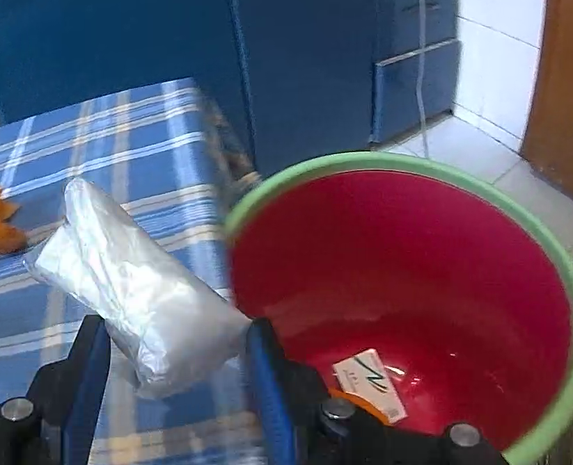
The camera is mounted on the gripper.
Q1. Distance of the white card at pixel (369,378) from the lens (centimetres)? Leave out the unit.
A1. 42.5

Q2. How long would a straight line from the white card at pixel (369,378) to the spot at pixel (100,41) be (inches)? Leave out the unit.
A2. 24.5

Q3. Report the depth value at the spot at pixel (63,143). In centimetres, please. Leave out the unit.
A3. 32.8

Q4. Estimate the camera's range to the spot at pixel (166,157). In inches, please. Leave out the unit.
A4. 11.7

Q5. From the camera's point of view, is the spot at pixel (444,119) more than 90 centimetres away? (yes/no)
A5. yes

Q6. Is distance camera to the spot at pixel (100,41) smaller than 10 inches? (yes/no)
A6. no

